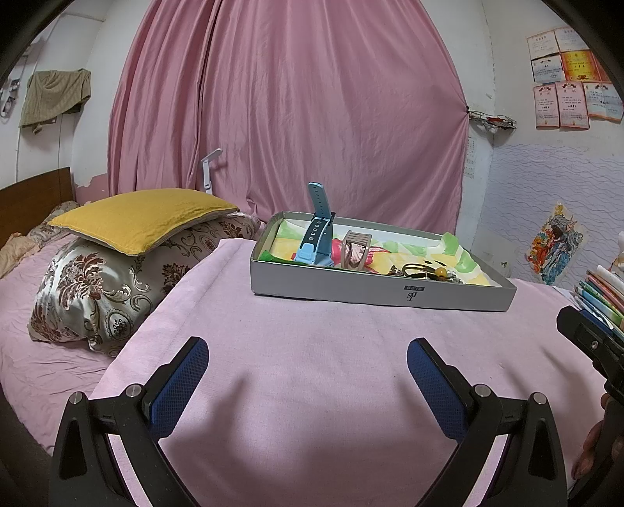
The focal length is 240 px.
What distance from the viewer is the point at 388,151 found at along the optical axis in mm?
1154

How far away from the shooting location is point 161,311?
18.8cm

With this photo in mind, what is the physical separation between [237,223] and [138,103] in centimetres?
131.8

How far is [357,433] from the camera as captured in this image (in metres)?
0.12

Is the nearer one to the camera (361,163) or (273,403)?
(273,403)

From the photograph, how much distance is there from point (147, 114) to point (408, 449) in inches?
74.45

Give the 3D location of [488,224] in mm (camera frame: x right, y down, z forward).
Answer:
(1139, -299, 1179)

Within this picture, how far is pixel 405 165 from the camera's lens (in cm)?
117.7

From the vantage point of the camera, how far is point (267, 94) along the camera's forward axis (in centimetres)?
106.5

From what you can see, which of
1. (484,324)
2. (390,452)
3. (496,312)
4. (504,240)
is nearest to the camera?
(390,452)

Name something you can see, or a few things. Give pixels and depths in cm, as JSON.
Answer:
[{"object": "pink bedspread", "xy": [312, 351], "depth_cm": 17.4}]

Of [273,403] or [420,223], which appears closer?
[273,403]

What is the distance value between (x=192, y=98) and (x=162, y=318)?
1.47 meters

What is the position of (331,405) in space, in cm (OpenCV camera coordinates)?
(1.4, 8.3, 13.2)

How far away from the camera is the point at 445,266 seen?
1.204 feet

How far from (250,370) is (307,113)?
134.2cm

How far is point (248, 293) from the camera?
0.777 ft

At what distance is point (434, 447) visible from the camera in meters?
0.10
